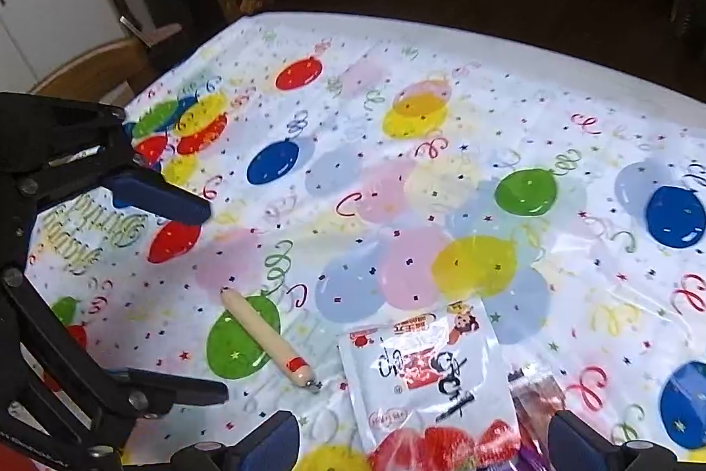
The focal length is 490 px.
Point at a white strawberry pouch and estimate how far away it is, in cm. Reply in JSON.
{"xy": [427, 378], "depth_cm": 21.3}
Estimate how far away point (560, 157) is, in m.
0.307
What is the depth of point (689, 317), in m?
0.242
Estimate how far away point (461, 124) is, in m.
0.332
